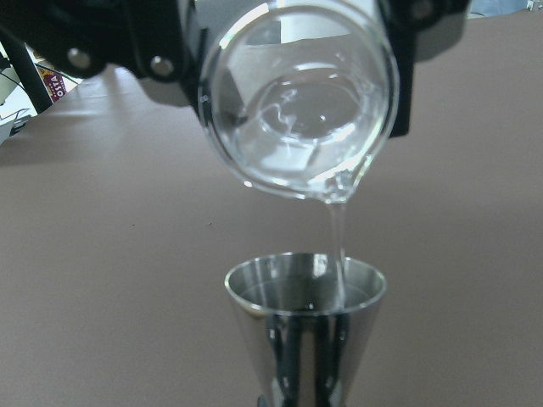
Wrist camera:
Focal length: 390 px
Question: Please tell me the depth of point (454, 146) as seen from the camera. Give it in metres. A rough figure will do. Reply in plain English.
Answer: The camera is separated from point (454, 146) by 0.52 m.

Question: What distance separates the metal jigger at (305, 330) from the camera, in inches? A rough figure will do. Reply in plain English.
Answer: In camera coordinates, the metal jigger at (305, 330) has a depth of 4 in.

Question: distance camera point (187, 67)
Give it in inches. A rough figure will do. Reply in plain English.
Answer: Along the camera's viewing axis, point (187, 67) is 4 in out.

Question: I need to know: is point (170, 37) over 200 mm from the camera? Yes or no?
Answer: No.

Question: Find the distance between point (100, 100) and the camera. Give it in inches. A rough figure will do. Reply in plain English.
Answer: Point (100, 100) lies at roughly 34 in from the camera.

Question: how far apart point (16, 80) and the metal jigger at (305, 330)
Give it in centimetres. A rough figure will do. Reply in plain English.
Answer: The distance of point (16, 80) from the metal jigger at (305, 330) is about 104 cm.

